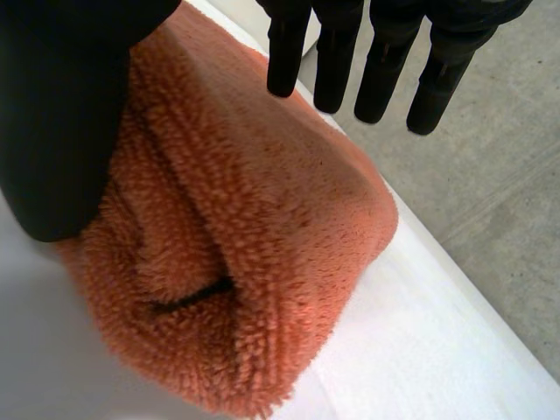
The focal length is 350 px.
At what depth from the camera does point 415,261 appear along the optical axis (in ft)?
1.222

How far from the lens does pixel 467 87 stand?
637 millimetres

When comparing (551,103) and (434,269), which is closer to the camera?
(434,269)

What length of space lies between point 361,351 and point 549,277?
510mm

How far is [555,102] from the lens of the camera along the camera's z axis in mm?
550

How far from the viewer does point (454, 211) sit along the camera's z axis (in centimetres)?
61.8

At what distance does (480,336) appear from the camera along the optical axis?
13.84 inches

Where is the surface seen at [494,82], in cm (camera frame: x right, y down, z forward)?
(38.9, -22.2, 61.0)

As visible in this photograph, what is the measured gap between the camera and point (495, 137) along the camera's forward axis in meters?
0.595

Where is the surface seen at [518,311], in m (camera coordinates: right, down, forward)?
(0.380, 0.165, 0.537)

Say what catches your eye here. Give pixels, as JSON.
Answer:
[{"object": "towel", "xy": [254, 219]}]

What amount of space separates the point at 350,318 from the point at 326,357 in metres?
0.041

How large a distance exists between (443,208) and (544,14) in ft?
1.193

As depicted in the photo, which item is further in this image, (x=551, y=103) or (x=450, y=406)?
(x=551, y=103)

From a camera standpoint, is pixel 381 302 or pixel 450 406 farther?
pixel 381 302

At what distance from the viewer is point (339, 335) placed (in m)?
0.170

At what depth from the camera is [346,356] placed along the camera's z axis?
163 millimetres

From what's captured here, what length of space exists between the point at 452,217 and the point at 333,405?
56.6 centimetres
